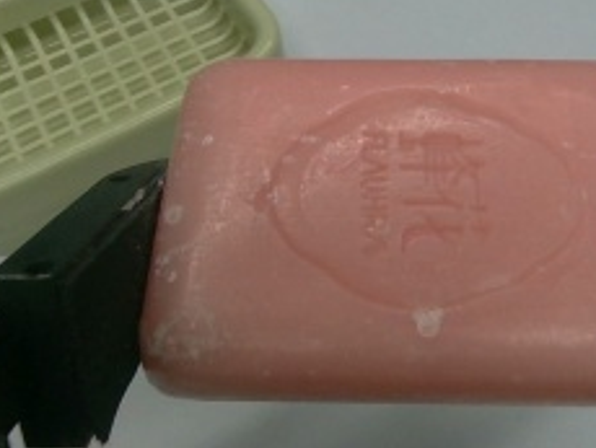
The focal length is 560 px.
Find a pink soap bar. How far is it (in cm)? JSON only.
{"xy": [423, 244], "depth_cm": 7.5}
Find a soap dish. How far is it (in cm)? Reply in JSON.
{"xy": [32, 78], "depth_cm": 20.5}
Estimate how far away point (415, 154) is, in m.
0.08
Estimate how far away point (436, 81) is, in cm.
8.6
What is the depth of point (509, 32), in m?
0.23
